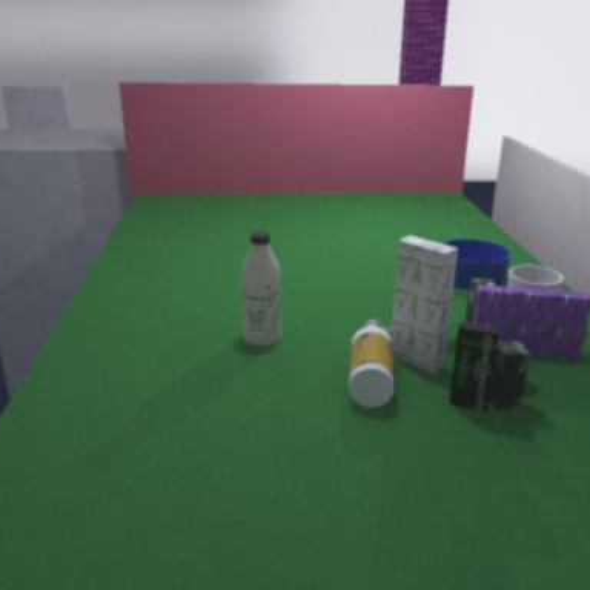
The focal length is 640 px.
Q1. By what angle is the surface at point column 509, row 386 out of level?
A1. about 90 degrees

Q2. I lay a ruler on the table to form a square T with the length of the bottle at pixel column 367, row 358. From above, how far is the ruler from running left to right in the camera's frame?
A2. about 7 degrees

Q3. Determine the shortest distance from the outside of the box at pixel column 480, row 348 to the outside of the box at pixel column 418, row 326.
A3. about 6.6 cm

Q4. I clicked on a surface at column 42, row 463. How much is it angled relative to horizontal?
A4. about 0 degrees

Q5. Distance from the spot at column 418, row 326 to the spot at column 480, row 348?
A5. about 13.5 cm

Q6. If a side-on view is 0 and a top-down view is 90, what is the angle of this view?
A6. about 24 degrees

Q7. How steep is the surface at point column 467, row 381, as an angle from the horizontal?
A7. about 90 degrees

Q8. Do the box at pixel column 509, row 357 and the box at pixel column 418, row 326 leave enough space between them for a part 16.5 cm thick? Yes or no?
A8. no

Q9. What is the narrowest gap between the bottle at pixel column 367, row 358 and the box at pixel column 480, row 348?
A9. about 8.0 cm

